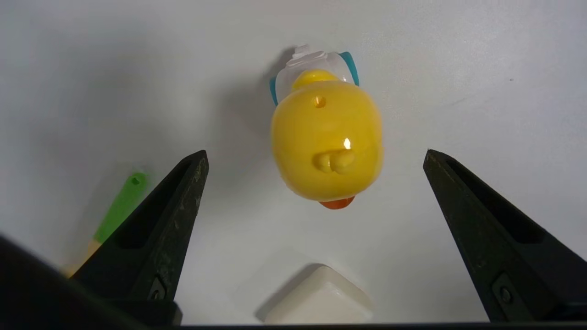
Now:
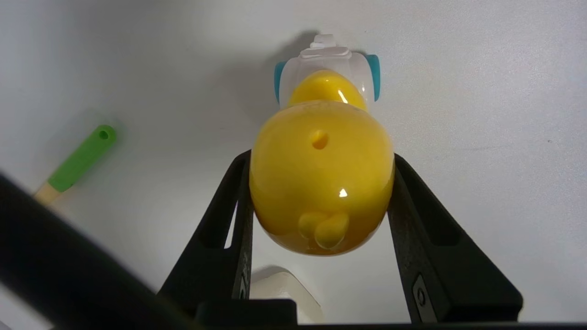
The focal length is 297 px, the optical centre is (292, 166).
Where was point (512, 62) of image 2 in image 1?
[457, 25]
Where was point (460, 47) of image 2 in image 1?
[411, 25]
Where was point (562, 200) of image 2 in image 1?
[543, 127]
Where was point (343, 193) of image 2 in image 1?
[345, 139]
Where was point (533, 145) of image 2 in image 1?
[499, 86]
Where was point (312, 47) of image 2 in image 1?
[295, 57]
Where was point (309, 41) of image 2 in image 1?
[291, 53]
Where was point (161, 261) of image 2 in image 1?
[207, 290]
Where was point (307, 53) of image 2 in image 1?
[292, 62]
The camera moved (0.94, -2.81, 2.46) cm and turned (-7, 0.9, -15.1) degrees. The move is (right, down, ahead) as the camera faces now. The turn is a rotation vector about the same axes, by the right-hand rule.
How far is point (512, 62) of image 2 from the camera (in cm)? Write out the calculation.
Match in image 1: (457, 25)
Lens distortion: small
Without the rotation = (457, 25) rotated by (7, -0.9, 15.1) degrees = (498, 31)
Disparity in y = 31 - 62 = -31 px
Pixels from centre = 31 - 166 = -135 px
Depth = (focal length * move down - pixels from centre * move ahead) / disparity = (297 * (-2.81) - (-135) * 2.46) / (-31) = (-834.57 - (-332.1)) / (-31) = -502.47 / (-31) = 16.2 cm
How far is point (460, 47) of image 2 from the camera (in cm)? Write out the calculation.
Match in image 1: (411, 25)
Lens distortion: small
Without the rotation = (411, 25) rotated by (7, -0.9, 15.1) degrees = (452, 18)
Disparity in y = 18 - 47 = -29 px
Pixels from centre = 18 - 166 = -148 px
Depth = (focal length * move down - pixels from centre * move ahead) / disparity = (297 * (-2.81) - (-148) * 2.46) / (-29) = (-834.57 - (-364.08)) / (-29) = -470.49 / (-29) = 16.2 cm
